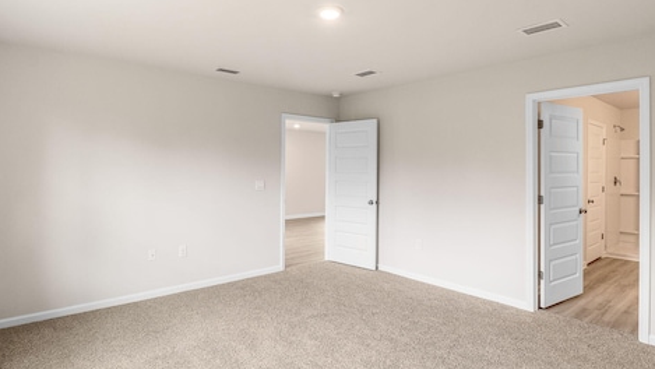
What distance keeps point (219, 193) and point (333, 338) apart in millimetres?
2323

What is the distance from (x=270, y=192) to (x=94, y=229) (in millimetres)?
2037

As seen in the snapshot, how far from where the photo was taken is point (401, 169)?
16.7ft

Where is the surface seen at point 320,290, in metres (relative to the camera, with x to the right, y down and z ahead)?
(-0.08, 1.19, 4.48)

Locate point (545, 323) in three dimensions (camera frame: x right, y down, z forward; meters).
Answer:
(1.95, 1.24, 3.51)

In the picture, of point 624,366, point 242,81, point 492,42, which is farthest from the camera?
point 242,81

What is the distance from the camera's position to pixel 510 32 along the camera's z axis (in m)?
3.08

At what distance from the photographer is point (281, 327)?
11.2 feet

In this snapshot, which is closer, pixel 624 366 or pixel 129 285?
pixel 624 366

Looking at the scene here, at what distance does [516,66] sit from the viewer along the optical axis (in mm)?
3892

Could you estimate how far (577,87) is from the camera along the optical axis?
348cm

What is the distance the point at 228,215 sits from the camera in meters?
4.82

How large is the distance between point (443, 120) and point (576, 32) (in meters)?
1.69

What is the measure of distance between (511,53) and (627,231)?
4490 millimetres

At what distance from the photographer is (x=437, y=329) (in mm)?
3381

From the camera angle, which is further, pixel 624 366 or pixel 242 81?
pixel 242 81

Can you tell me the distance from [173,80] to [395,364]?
11.7ft

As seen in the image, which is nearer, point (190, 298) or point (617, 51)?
point (617, 51)

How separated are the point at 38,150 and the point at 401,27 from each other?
3311mm

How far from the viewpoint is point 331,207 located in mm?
5831

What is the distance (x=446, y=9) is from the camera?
264cm

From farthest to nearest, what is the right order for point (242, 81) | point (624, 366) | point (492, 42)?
point (242, 81) > point (492, 42) > point (624, 366)

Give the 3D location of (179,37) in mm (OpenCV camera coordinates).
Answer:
(-1212, -1211, 3237)
